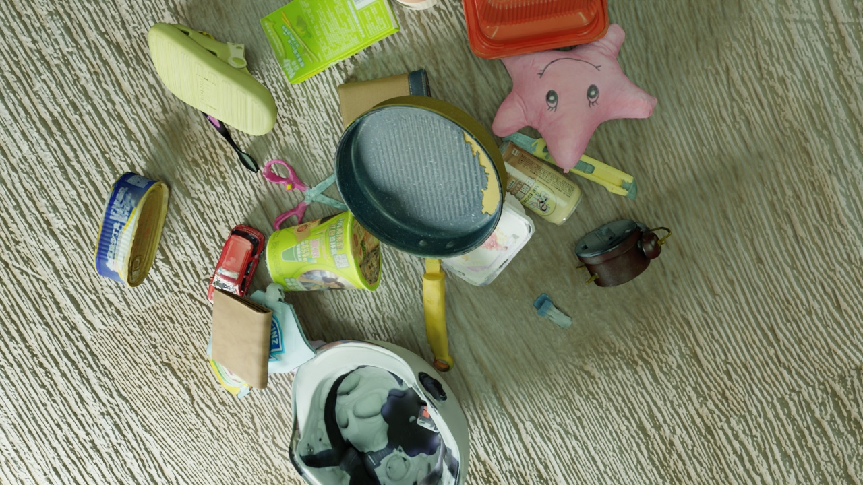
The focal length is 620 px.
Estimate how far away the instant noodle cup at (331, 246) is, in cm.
79.1
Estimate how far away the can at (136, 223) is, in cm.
81.0
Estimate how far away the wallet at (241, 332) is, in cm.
78.1
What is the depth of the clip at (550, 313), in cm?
83.1
